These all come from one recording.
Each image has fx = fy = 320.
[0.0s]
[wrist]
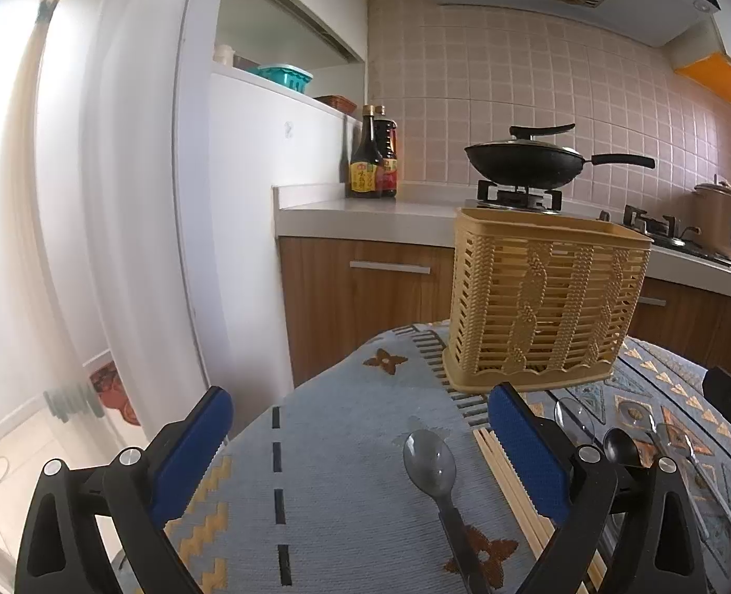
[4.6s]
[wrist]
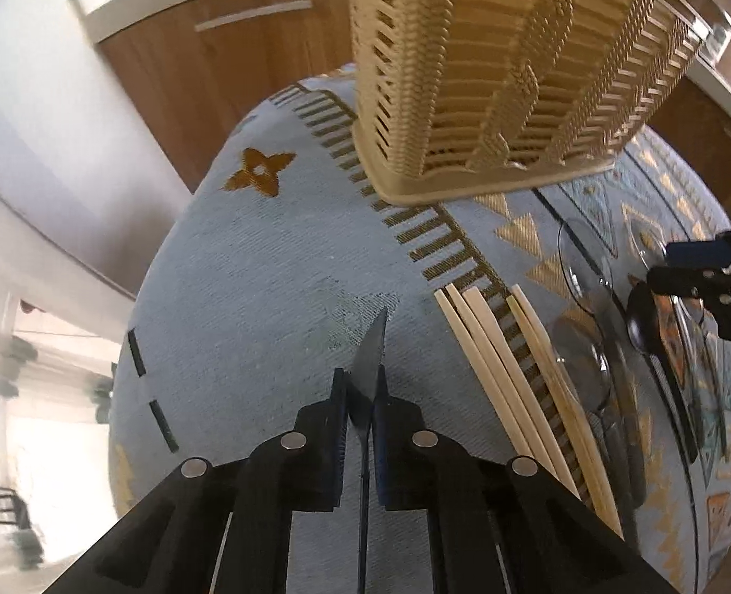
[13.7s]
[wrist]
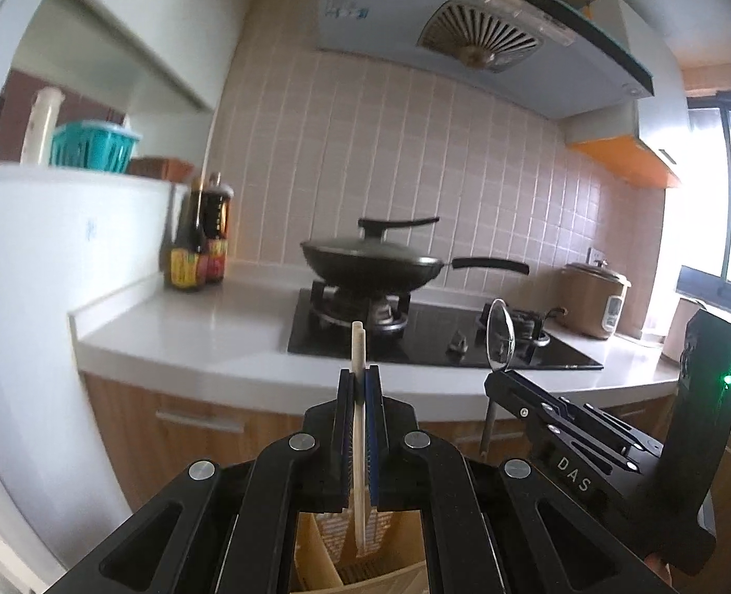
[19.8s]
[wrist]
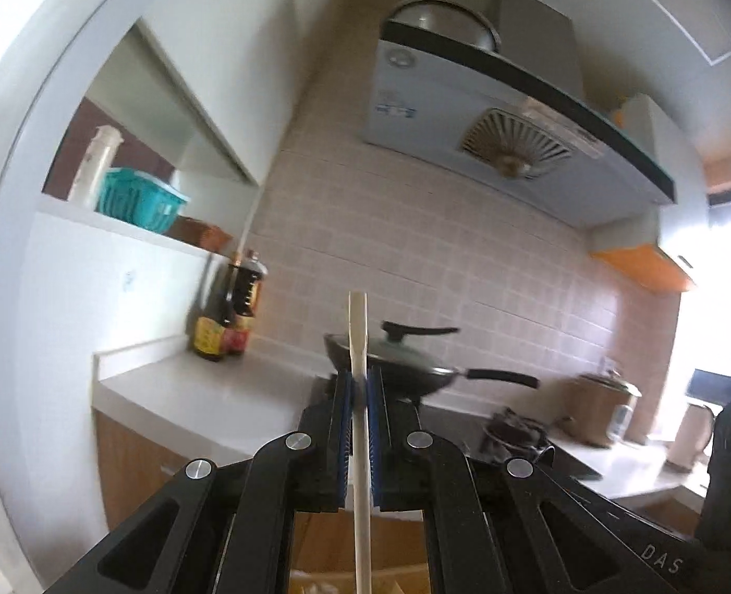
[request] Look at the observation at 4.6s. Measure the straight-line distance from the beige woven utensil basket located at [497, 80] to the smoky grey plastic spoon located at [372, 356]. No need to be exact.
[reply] 116mm.
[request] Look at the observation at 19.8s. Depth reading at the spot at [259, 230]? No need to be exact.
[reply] 982mm.
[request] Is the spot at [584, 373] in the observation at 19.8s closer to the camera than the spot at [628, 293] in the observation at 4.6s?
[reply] No.
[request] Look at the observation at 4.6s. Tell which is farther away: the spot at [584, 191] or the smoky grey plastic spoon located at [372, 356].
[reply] The spot at [584, 191].
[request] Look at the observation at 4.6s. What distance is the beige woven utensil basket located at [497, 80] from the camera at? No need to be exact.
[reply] 89mm.
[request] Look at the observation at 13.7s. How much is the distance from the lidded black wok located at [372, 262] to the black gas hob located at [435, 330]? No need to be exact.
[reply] 243mm.
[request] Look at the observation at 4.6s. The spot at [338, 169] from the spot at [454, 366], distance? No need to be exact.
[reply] 118mm.
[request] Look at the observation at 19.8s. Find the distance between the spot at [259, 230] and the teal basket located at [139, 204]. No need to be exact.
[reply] 465mm.
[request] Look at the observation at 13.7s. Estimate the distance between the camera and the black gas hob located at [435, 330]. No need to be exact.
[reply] 719mm.
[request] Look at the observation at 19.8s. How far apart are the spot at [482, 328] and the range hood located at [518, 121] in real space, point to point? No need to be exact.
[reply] 668mm.
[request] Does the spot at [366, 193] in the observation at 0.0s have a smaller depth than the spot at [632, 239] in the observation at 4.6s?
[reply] No.
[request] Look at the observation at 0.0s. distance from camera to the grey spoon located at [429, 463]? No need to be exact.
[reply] 186mm.
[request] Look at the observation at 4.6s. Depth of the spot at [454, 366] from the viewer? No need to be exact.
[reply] 133mm.
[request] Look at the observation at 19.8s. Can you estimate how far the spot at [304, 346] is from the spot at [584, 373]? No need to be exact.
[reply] 1038mm.
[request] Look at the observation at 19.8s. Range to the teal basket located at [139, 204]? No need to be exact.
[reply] 537mm.
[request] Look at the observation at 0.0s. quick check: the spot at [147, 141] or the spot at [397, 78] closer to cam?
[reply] The spot at [147, 141].
